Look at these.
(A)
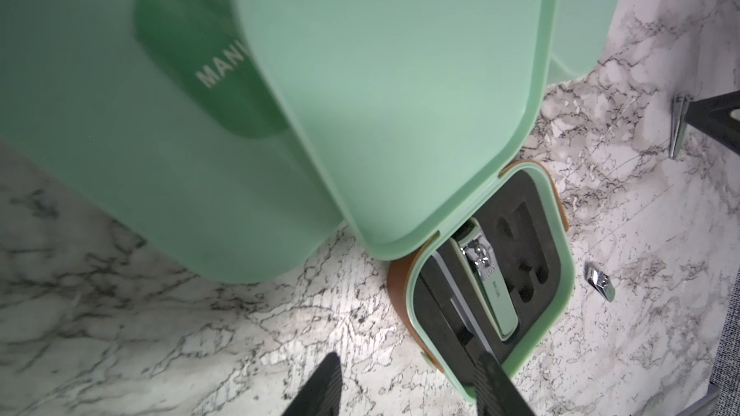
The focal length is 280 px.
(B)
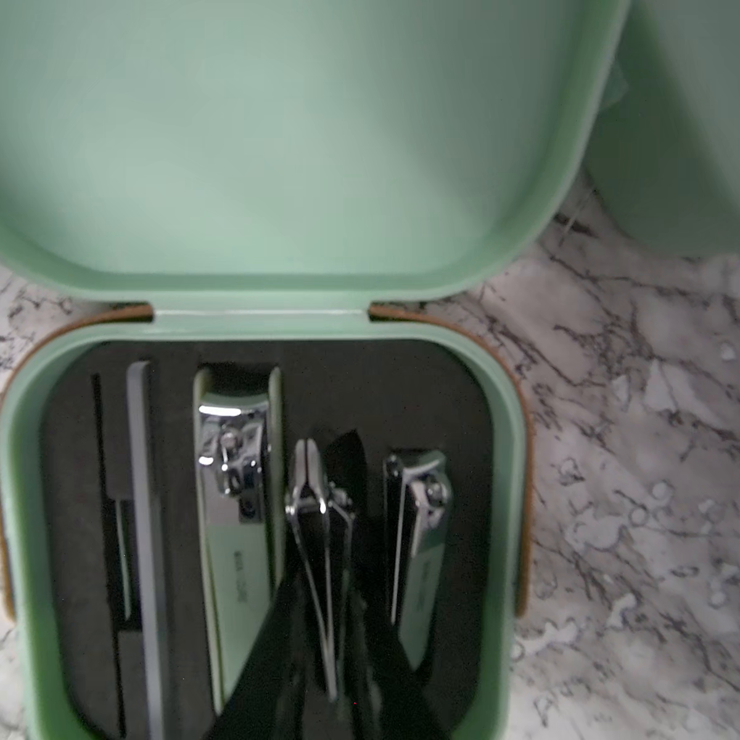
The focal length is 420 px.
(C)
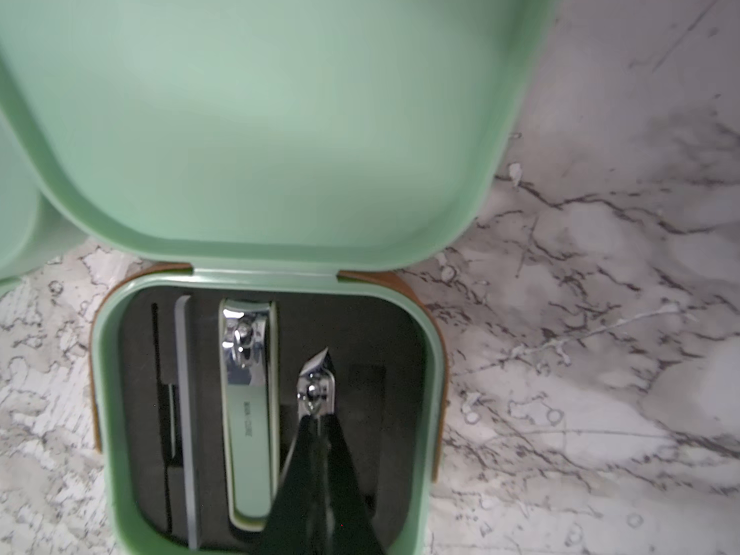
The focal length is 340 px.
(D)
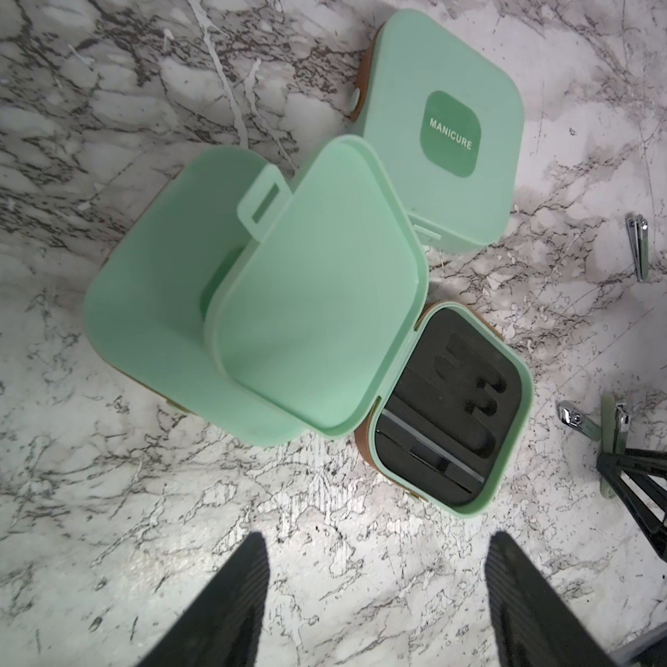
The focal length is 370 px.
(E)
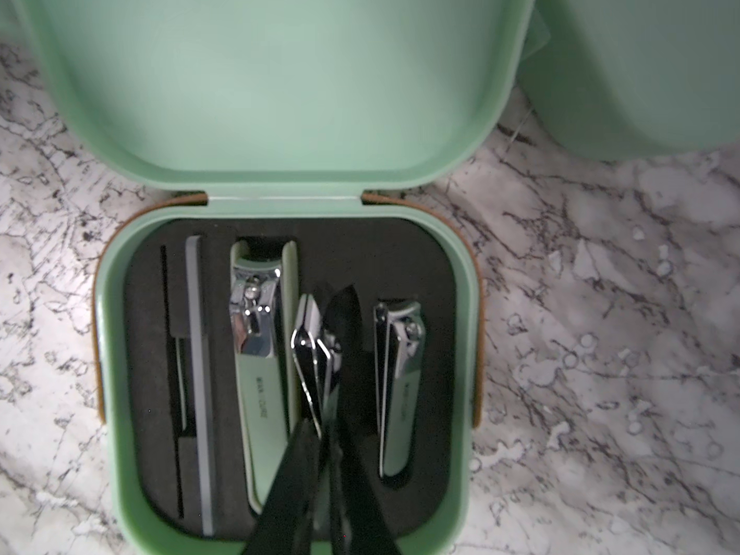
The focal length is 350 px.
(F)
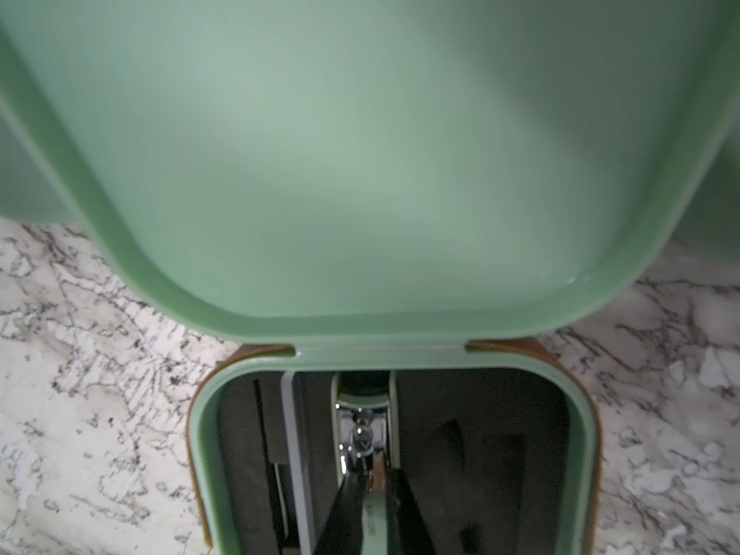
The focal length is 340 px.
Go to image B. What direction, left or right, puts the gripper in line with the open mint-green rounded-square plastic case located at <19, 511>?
left
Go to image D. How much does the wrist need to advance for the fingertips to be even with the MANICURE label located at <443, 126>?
17.5 cm
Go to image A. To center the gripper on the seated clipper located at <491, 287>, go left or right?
right
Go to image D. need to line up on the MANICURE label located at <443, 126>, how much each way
right 4.2 cm / up 9.3 cm
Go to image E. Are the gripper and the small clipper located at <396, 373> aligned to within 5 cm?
yes
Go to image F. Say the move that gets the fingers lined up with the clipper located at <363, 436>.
left 0.4 cm / up 1.5 cm
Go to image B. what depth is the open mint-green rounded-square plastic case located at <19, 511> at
8.9 cm
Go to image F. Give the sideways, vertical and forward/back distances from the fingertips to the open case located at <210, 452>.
left 4.7 cm / up 0.9 cm / forward 0.6 cm
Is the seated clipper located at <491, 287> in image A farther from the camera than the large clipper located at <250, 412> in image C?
yes
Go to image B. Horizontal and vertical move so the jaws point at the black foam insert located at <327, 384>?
left 0.1 cm / up 4.1 cm
